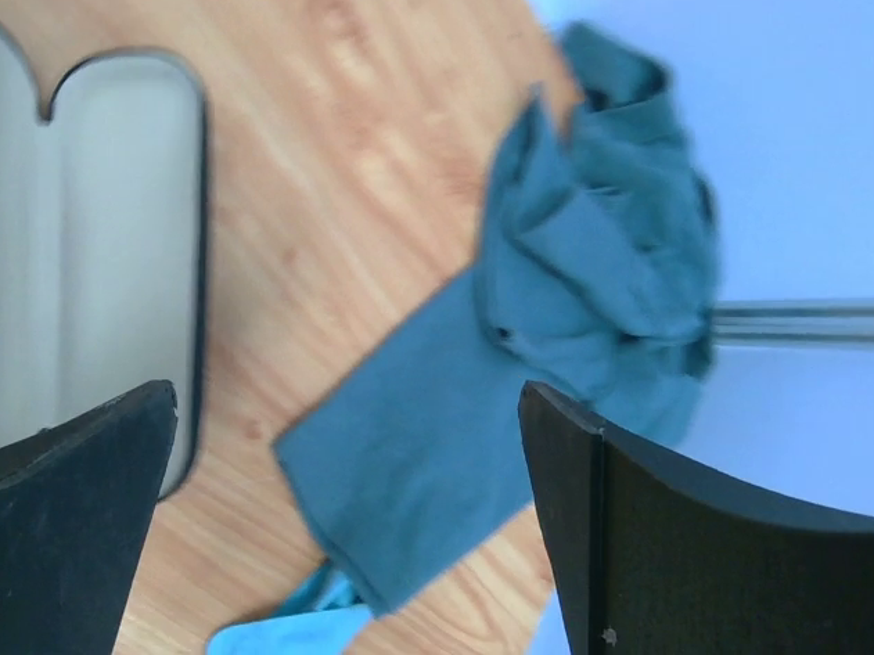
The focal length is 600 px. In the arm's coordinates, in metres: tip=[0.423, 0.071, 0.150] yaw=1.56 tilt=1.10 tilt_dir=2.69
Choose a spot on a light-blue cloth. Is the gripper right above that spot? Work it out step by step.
Light-blue cloth: at (575, 309)
Spot straight below the gripper: (160, 382)
Error right in the image ≈ 0.255 m
Error up in the image ≈ 0.043 m
Image right, in the arm's axes = (cos(yaw), sin(yaw)) = (cos(1.56), sin(1.56)) = (0.011, 1.000)
Image up, in the arm's axes = (-sin(yaw), cos(yaw)) = (-1.000, 0.011)
Move = error right · image right + error up · image up = 0.255 · (0.011, 1.000) + 0.043 · (-1.000, 0.011) = (-0.040, 0.255) m
Target = tip + move = (0.423, 0.071) + (-0.040, 0.255) = (0.383, 0.326) m
Distance to move = √((-0.040)² + 0.255²) = 0.258 m
Lined up (within 0.02 m)? 0.258 ≥ 0.02, so no
